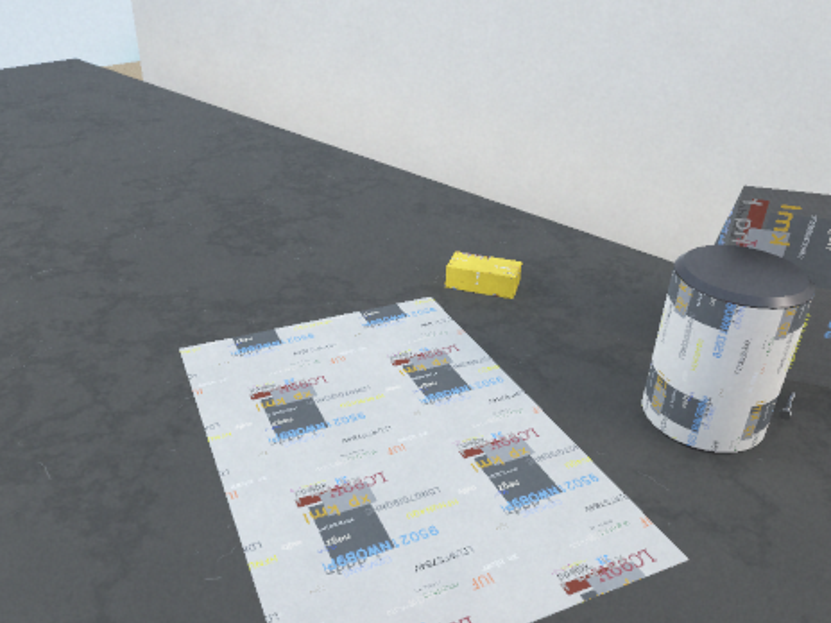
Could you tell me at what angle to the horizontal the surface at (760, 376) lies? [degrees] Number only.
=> 90
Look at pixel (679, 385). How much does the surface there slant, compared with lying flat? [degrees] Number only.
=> 90
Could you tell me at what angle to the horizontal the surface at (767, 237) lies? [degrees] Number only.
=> 90
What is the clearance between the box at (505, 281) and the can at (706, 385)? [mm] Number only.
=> 147
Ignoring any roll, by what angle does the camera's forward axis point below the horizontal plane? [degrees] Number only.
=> 31
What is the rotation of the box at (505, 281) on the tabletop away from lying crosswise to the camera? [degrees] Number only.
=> 17
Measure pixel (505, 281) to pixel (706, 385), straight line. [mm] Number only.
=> 210
